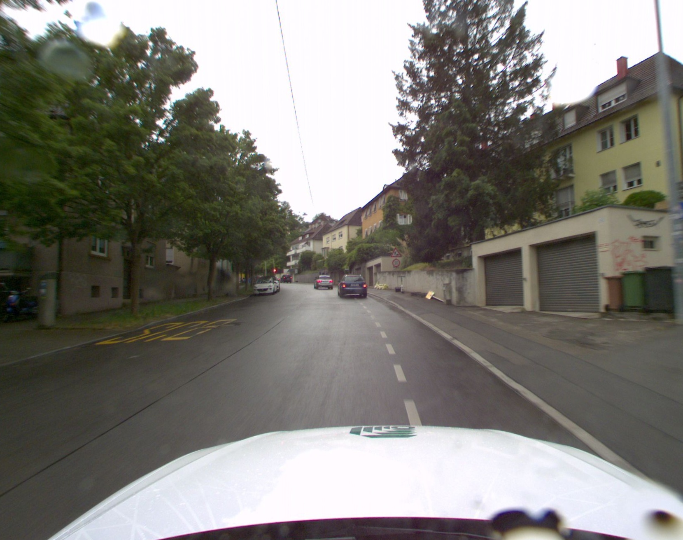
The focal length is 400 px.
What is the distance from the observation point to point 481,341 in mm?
8391

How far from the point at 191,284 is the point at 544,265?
88.2 ft

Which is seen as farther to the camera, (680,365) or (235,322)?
(235,322)

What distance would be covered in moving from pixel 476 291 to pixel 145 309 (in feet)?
44.0

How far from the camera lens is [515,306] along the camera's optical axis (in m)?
14.1

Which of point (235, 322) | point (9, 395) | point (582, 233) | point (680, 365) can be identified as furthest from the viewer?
point (235, 322)

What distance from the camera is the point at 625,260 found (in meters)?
10.3

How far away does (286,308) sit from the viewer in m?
18.0

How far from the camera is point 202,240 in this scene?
22.4m

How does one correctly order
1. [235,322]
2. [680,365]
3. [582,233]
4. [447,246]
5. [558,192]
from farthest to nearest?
[558,192]
[447,246]
[235,322]
[582,233]
[680,365]

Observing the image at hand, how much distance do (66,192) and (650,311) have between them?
14.1m

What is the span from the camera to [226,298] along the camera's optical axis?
2915cm

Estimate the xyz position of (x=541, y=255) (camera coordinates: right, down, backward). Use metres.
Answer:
(6.96, -0.51, -13.23)

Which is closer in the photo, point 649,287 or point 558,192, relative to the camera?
point 649,287

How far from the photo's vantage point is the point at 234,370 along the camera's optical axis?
259 inches

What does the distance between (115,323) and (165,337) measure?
401cm

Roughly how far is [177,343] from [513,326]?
845cm

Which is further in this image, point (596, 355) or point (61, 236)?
point (61, 236)

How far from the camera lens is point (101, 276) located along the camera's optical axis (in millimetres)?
19860

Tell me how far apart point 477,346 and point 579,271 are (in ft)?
19.7

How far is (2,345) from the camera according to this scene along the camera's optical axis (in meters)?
10.5

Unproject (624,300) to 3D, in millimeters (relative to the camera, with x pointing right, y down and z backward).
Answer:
(7039, 745, -9262)

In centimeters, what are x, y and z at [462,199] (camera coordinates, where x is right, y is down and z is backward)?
(580, -328, -1845)
